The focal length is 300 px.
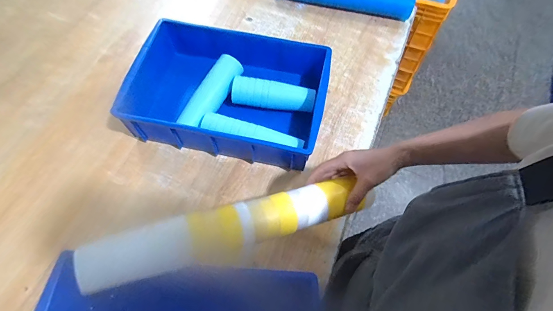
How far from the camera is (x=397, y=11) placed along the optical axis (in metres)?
0.859

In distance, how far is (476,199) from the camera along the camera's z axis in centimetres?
24.9

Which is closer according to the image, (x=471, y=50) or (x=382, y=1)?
(x=382, y=1)

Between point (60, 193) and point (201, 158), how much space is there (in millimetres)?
286

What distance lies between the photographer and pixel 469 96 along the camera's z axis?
173.6 cm

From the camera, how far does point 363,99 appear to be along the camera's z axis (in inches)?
29.47

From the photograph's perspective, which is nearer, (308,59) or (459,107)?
(308,59)

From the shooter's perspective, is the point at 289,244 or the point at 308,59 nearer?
the point at 289,244

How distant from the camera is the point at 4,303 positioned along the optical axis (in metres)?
0.529

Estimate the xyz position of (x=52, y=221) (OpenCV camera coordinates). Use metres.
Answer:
(-0.439, 0.129, 0.598)

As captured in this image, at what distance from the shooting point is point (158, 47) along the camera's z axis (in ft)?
2.312

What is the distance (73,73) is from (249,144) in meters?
0.535

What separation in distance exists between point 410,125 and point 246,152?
1.261m

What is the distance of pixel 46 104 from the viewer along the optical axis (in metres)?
0.725

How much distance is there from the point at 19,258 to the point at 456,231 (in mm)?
712

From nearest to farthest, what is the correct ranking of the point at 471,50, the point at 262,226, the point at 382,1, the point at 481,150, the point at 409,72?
the point at 262,226 → the point at 481,150 → the point at 382,1 → the point at 409,72 → the point at 471,50

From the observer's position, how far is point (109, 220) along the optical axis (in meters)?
0.608

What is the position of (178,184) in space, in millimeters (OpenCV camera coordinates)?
(-206, 62, 642)

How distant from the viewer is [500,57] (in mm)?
1932

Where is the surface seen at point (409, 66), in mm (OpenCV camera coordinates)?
(495, -329, 1130)

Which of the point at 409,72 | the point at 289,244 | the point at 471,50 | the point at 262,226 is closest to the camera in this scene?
the point at 262,226

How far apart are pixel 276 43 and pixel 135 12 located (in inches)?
18.46

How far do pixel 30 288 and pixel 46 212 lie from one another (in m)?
0.138
